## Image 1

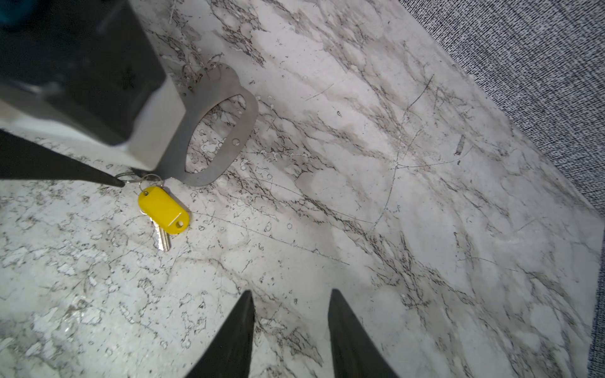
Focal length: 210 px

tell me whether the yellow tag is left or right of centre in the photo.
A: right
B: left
B
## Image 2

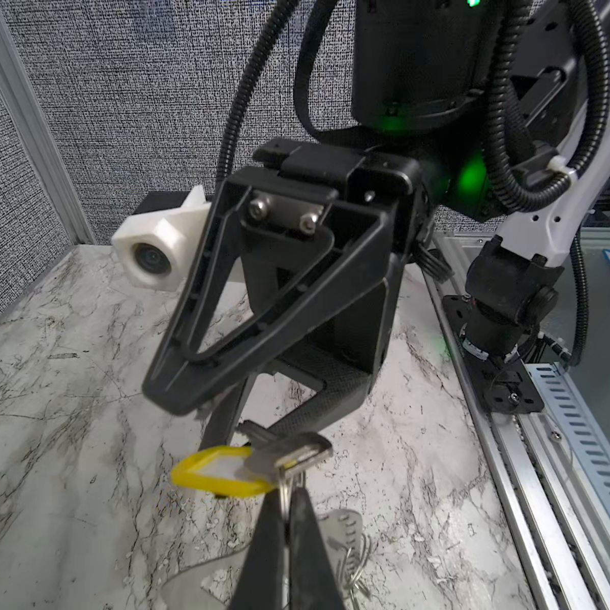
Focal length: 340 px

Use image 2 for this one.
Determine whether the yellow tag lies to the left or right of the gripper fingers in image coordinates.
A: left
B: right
A
